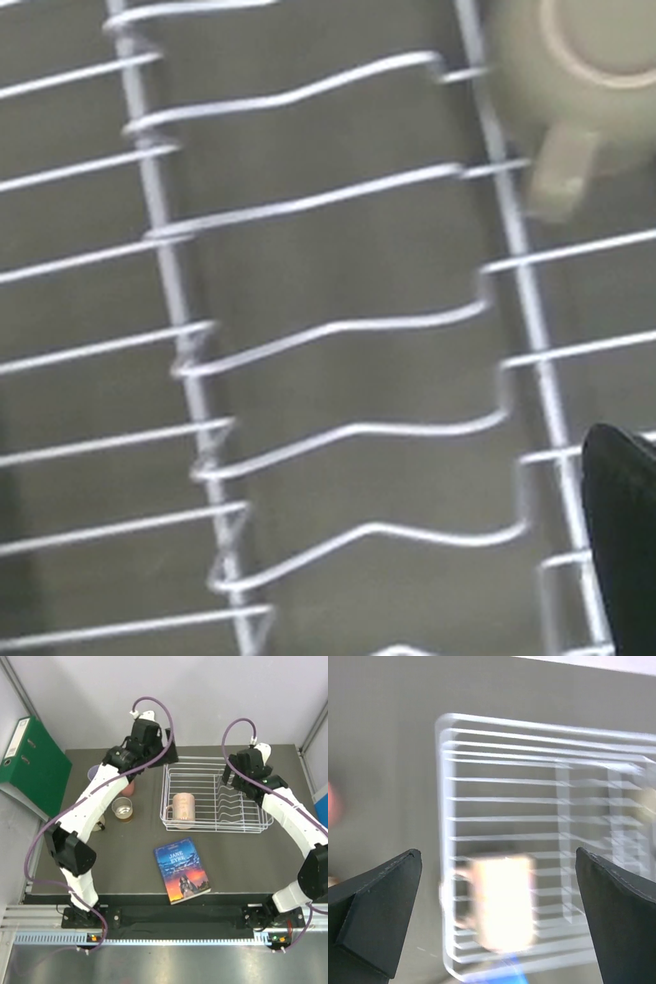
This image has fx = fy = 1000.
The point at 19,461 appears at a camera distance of 13.8 inches.
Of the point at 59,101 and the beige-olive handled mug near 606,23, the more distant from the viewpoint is the point at 59,101.
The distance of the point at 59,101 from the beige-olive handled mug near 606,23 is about 7.6 inches.
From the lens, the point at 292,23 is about 13.4 inches away.
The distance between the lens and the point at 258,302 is 13.4 inches.
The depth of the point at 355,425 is 13.2 inches.
